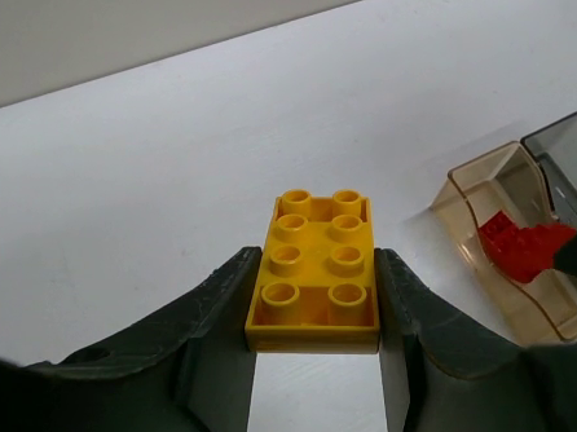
| measured distance pixel [108, 136] to pixel [130, 115] (millimeters) | 28 |
| depth of pixel [73, 145] (millimeters) | 461 |
| measured distance pixel [251, 1] to pixel [194, 137] (millimeters) | 146 |
| pixel [130, 115] distance from lens (millimeters) | 477 |
